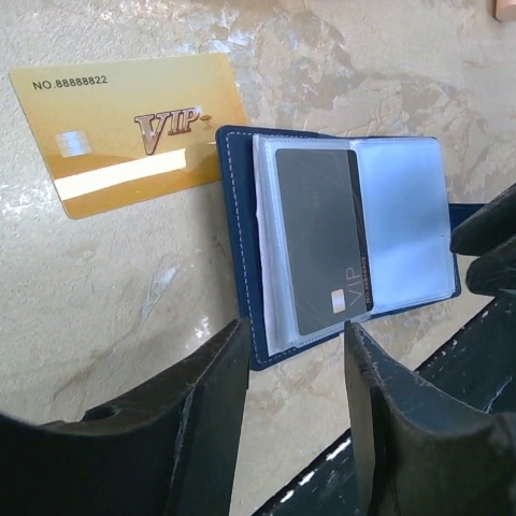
Should the yellow-gold card located at (124, 129) go left or right, in this view, to end up in line with the gripper? -> Right.
Locate the black card located at (317, 180) first; is the yellow-gold card located at (124, 129) on its left or right side in the image? -> Left.
To reach the yellow-gold card located at (124, 129), which way would the navy bifold card holder located at (325, 225) need to slide across the image, right or left? -> Left.
Picture-wise, does getting the navy bifold card holder located at (325, 225) to the yellow-gold card located at (124, 129) require moving it down or up? -> Up.
